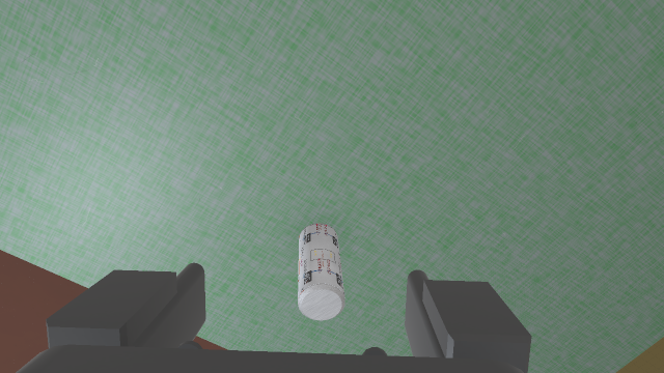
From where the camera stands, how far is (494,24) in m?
0.509

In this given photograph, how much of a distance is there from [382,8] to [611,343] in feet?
2.169

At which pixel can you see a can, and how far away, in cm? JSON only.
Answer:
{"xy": [320, 273], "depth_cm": 51.6}

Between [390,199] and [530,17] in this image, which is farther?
[390,199]

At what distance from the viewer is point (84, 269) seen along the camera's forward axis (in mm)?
629

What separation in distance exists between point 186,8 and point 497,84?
36.1 cm

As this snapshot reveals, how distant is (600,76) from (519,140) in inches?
4.54

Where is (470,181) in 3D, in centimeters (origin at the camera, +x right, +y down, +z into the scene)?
(18.2, -0.6, 59.9)

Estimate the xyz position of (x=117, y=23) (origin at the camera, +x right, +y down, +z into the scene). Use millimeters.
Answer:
(-228, -174, 487)

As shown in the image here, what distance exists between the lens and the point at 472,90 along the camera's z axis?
543 mm

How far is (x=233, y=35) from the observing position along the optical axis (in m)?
0.499

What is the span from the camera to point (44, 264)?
24.48 inches

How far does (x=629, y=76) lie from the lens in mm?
545

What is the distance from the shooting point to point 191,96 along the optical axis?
20.77 inches

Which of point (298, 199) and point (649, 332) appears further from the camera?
point (649, 332)

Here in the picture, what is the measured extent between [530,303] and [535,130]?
0.288 metres

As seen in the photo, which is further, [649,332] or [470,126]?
[649,332]

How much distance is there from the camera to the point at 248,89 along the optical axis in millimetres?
527
